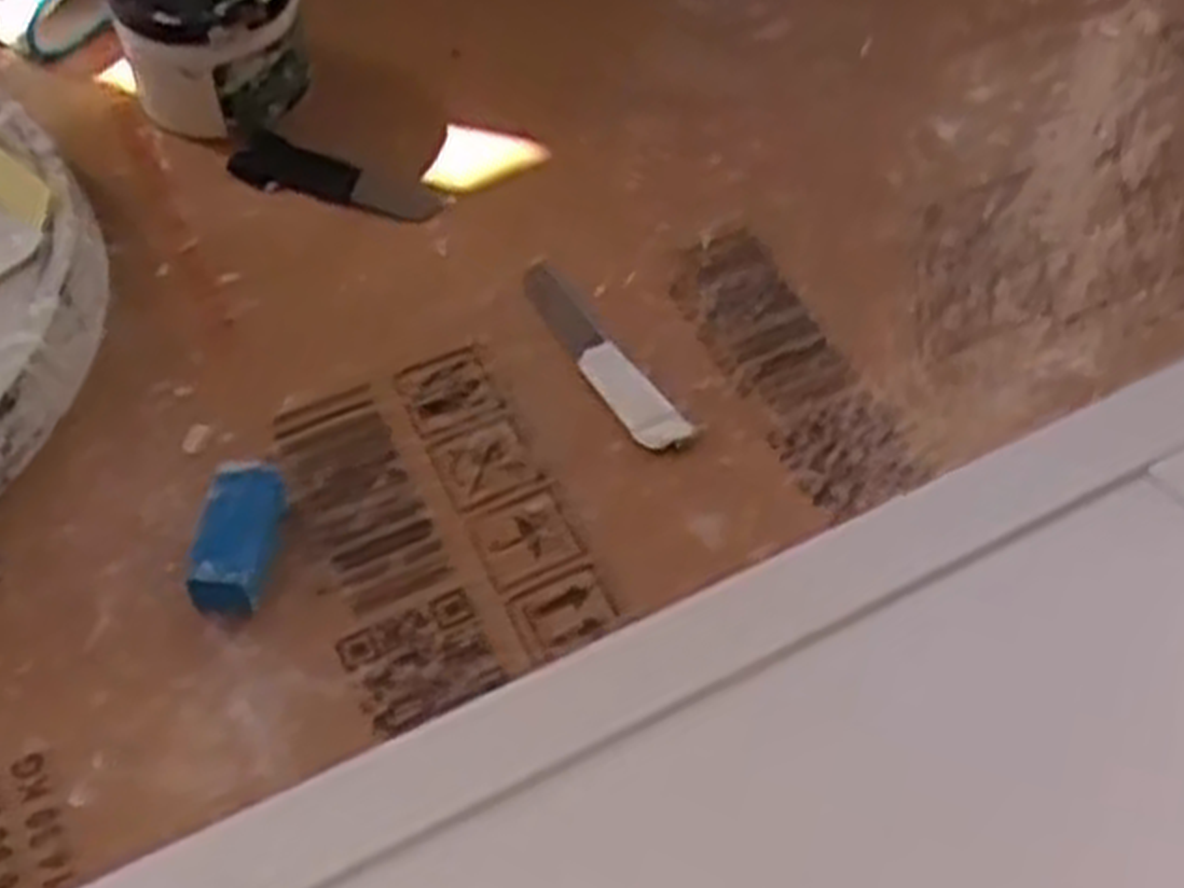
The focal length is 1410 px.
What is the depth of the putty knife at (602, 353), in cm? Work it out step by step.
Opposite edges: (524, 275), (679, 447)
Real span across the view: about 10.6 cm
Span in pixels = sqrt((679 - 524)^2 + (447 - 275)^2) = 232 px
Depth = focal length * real span / span in pixels = 1410 * 10.6 / 232 = 64.4 cm
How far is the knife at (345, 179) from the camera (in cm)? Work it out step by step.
Opposite edges: (235, 150), (432, 218)
Real span across the view: about 10.4 cm
Span in pixels = sqrt((432 - 235)^2 + (218 - 150)^2) = 208 px
Depth = focal length * real span / span in pixels = 1410 * 10.4 / 208 = 70.5 cm
